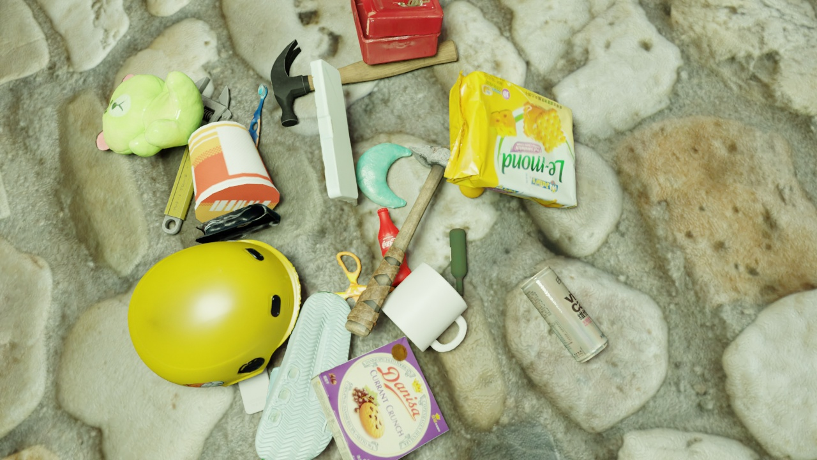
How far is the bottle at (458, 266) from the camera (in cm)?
87.9
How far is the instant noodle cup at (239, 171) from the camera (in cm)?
89.4
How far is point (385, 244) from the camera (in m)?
0.869
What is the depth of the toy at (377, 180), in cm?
92.0
